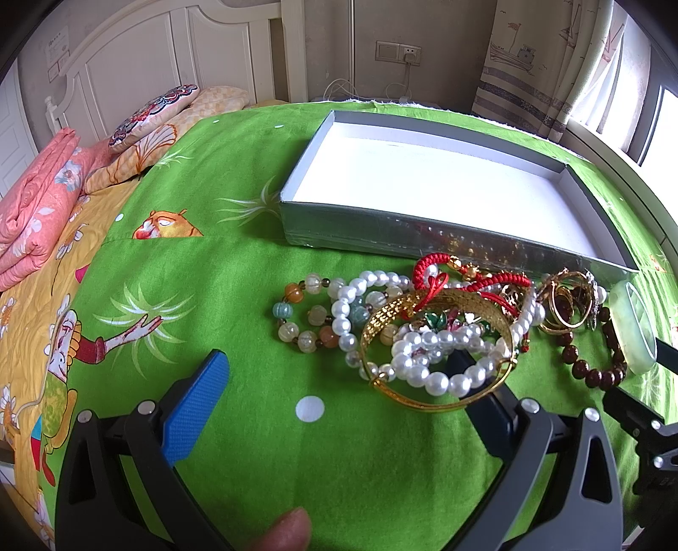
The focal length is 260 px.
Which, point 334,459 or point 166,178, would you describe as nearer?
point 334,459

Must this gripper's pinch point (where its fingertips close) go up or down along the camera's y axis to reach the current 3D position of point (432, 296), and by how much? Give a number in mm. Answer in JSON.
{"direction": "up", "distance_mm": 27}

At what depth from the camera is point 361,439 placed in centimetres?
9.3

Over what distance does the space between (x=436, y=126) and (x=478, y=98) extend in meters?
0.691

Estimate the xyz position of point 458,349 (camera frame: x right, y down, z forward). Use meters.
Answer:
(0.049, 0.028, 0.095)

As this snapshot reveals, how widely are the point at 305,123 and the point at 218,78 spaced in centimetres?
84.4

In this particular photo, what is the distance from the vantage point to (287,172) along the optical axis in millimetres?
204

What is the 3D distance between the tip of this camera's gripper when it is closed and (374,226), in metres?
0.064

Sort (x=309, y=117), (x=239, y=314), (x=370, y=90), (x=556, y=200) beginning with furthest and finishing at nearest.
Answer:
(x=370, y=90)
(x=309, y=117)
(x=556, y=200)
(x=239, y=314)

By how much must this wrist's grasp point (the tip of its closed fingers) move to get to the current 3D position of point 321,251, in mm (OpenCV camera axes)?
(-9, -51, 20)

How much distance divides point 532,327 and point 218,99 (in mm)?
988

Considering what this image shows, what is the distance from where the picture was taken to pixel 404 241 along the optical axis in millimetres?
135

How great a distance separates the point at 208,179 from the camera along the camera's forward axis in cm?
20.7

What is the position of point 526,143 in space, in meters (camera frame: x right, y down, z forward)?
(0.309, -0.221, 0.299)

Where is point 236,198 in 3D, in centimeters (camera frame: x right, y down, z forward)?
(-7.8, -6.3, 18.6)

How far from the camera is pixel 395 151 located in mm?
224

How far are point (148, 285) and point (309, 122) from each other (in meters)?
0.256

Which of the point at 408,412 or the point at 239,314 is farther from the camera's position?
the point at 239,314

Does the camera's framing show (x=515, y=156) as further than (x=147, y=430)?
Yes

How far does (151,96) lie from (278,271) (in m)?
1.229

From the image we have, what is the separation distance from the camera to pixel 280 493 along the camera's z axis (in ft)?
0.256

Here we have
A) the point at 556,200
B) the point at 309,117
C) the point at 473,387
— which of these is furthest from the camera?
the point at 309,117

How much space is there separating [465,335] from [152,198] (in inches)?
10.45

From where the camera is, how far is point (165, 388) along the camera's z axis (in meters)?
0.102

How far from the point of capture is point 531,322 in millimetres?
114

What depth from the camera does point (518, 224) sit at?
6.61 inches

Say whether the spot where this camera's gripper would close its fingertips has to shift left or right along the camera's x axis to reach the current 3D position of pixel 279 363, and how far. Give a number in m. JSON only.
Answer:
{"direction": "left", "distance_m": 0.027}
